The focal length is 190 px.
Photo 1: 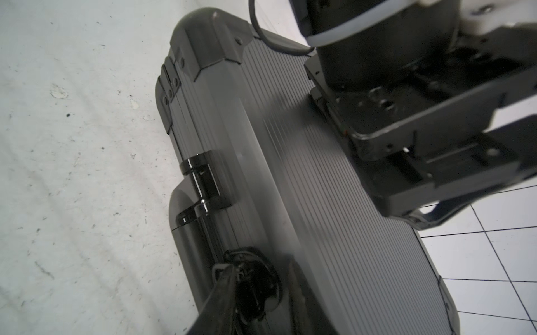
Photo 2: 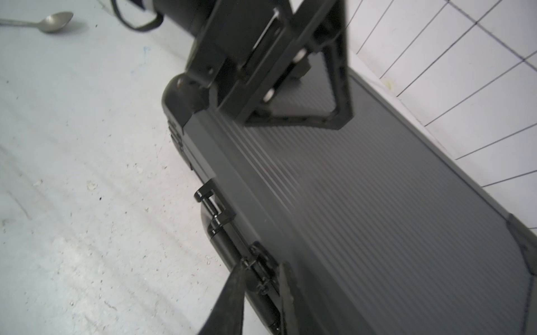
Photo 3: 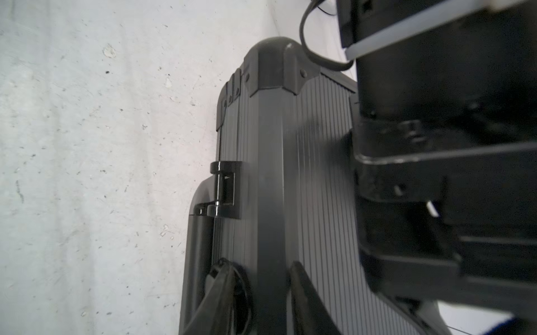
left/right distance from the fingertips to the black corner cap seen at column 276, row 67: Right: 0.3 cm.
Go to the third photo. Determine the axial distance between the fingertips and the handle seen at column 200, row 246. 3.5 cm.
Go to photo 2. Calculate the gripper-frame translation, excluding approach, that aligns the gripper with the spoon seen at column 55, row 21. Left: 31.1 cm, then up: 14.4 cm.
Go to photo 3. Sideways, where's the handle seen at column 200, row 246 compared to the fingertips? Left: 5.0 cm.
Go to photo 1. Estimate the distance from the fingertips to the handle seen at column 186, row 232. 6.7 cm.
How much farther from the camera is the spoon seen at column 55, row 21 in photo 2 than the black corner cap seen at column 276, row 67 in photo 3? 15.6 cm.
